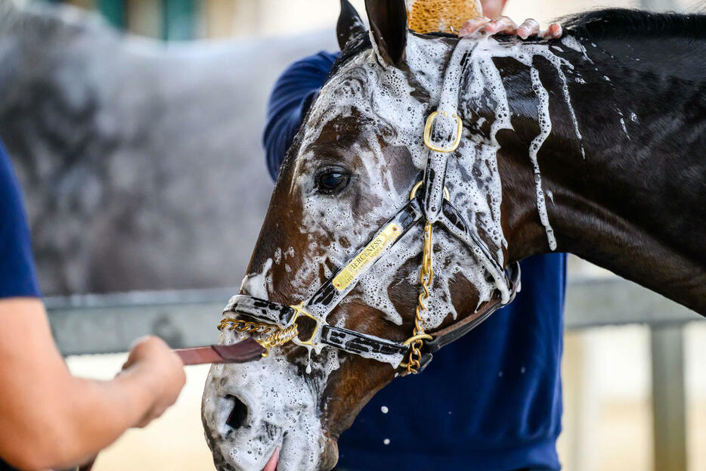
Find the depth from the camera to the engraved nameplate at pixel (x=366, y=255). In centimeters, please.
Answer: Maybe 148.2 centimeters.
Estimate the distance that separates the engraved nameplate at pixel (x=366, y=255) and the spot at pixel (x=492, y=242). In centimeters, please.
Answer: About 16.9 centimeters, straight-line.
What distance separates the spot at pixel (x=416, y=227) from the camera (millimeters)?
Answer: It's 1490 millimeters away.
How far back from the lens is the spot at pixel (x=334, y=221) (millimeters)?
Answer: About 1495 millimeters from the camera.
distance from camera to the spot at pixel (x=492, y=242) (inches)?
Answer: I'd estimate 59.5 inches.
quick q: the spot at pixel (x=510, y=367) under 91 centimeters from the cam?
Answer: No.
